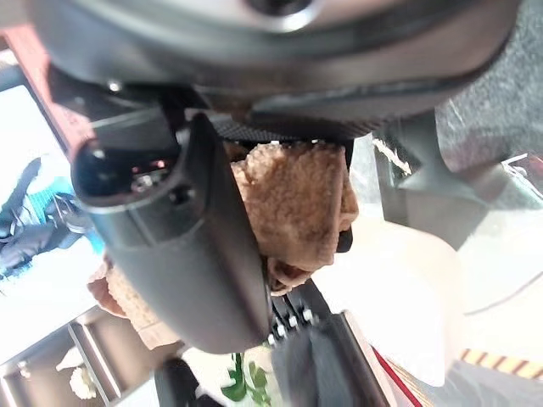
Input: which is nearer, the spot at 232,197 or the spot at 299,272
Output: the spot at 232,197
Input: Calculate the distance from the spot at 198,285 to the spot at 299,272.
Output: Around 0.050 m.
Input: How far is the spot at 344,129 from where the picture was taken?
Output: Roughly 0.083 m from the viewpoint.
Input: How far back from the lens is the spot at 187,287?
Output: The camera is 0.070 m from the spot at 187,287.
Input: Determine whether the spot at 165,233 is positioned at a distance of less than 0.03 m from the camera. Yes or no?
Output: no
